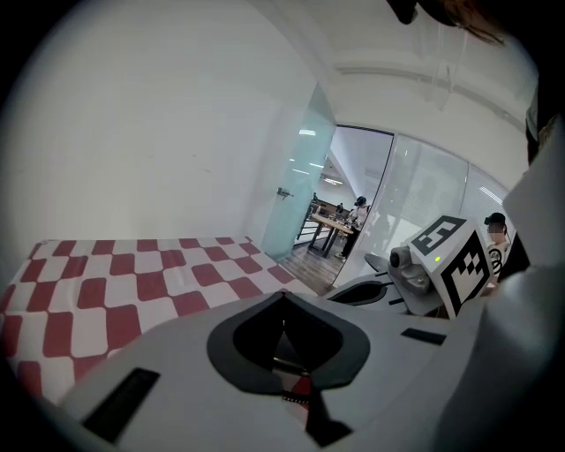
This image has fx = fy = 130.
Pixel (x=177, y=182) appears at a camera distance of seventy-two centimetres.
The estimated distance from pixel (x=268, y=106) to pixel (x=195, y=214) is one hundred twelve centimetres.
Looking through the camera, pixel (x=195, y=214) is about ninety-two centimetres away.
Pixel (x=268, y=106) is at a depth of ninety-four centimetres.
